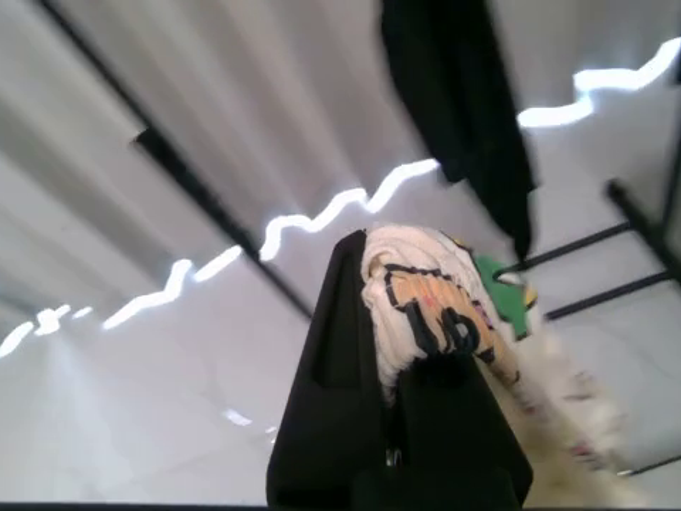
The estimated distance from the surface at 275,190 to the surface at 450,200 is 0.51 m.
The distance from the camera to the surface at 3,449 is 1.39 m.
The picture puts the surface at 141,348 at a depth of 1.41 m.
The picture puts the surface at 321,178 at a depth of 1.40 m.
